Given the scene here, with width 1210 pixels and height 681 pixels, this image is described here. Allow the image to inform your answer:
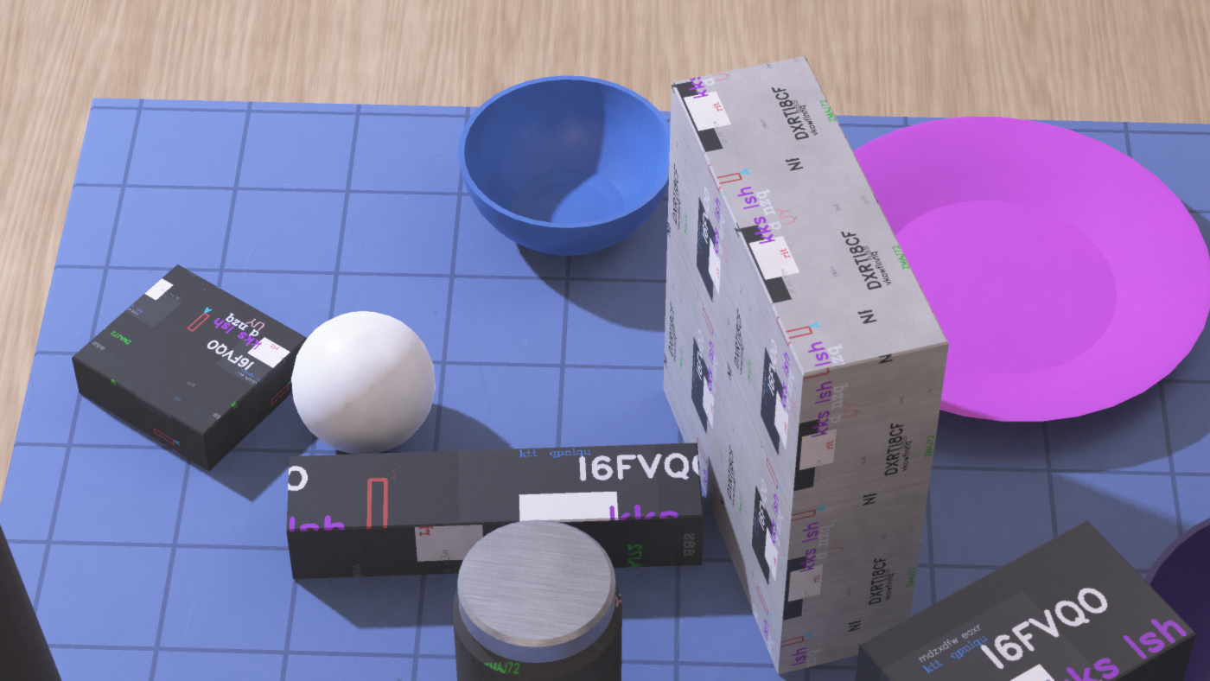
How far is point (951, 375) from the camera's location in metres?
1.32

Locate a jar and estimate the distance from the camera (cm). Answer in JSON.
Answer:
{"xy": [538, 607], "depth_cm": 111.4}

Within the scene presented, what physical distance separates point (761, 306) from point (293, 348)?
0.29 m

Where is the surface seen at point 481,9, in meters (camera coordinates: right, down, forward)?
(-0.122, -0.327, 2.720)

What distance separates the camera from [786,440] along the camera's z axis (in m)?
1.11

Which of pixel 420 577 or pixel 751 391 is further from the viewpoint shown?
pixel 420 577

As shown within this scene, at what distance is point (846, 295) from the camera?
1.09 meters

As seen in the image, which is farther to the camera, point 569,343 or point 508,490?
point 569,343

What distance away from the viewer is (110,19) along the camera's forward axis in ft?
8.89

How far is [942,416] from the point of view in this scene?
131.4 centimetres

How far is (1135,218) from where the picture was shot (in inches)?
54.49

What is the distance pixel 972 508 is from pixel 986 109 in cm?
139.6

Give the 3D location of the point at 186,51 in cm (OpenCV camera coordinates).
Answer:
(-40.7, -28.1, 267.9)

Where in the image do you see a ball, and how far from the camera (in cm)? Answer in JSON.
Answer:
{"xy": [363, 383], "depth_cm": 125.0}

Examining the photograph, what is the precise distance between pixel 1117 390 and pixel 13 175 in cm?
150.4

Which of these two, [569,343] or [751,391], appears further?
[569,343]

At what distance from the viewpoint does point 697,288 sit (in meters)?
1.21

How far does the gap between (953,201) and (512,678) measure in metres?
0.41

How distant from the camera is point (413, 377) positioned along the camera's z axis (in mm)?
1261
